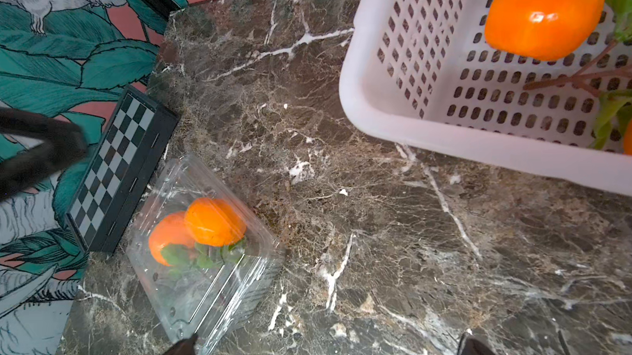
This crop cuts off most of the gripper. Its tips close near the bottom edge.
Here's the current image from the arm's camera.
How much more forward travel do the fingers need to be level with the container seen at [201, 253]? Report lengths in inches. Approximately 7.8in.
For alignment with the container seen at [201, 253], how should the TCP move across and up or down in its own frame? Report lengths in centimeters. Move 15.4cm left and 10.9cm down.
